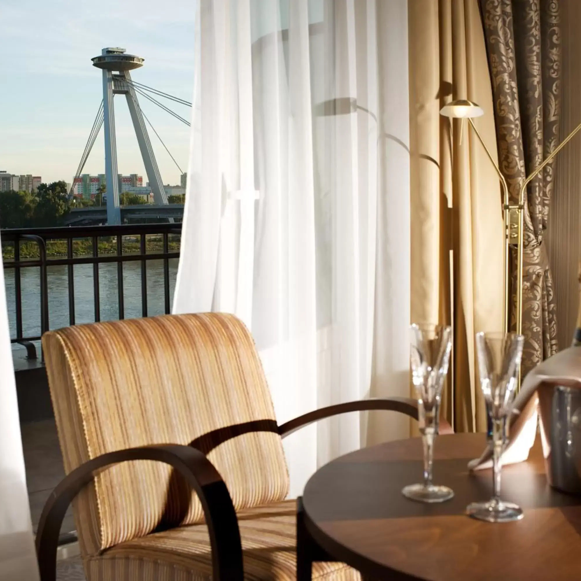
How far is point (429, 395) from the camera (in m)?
1.24
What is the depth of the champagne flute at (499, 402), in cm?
115.8
